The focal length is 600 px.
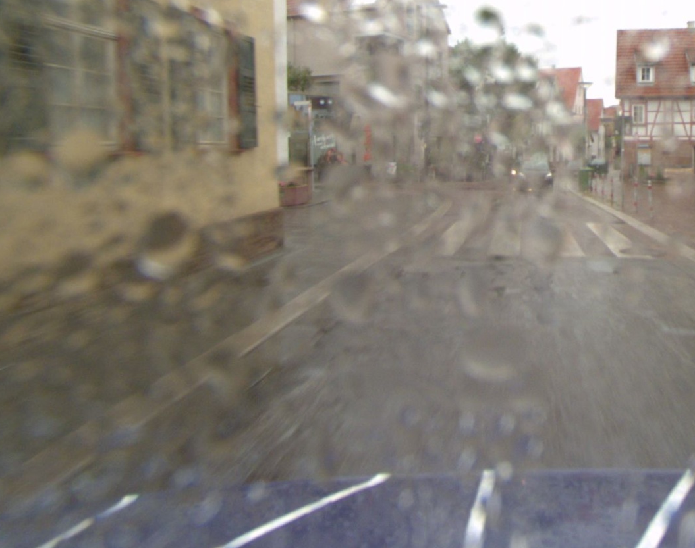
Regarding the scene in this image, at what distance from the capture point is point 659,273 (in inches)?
290

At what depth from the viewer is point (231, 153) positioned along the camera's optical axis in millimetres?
8324

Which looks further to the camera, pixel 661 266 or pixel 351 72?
pixel 351 72

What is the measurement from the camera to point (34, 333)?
5.57m

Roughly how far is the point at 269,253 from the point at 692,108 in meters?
34.8

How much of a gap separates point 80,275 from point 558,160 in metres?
75.7

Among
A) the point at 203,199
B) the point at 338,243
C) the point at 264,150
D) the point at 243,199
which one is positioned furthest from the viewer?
the point at 338,243

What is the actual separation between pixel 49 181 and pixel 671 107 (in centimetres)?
3797

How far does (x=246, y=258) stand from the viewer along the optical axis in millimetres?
8773

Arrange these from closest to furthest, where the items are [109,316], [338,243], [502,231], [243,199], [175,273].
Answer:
[109,316], [175,273], [243,199], [338,243], [502,231]

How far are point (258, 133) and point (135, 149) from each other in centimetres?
272

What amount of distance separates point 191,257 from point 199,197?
760mm

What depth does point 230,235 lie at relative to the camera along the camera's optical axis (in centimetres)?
825

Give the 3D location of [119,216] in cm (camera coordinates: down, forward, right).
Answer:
(-60, 636, -206)

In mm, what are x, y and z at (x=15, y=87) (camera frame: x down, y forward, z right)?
(-1449, 5071, -2413)

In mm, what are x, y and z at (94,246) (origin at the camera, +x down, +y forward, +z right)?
(-305, 6093, -2153)

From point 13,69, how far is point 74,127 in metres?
0.93

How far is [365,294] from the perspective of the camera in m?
7.54

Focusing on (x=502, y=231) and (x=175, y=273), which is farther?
(x=502, y=231)

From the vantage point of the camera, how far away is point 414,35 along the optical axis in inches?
1590

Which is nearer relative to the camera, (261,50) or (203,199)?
(203,199)

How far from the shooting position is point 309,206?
17.8 m

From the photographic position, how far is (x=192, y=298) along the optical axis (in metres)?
7.37
